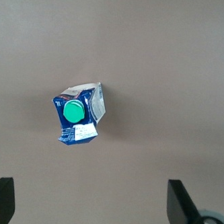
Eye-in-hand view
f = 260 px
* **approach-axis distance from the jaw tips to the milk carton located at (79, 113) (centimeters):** 24.0
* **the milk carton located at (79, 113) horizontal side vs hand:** left
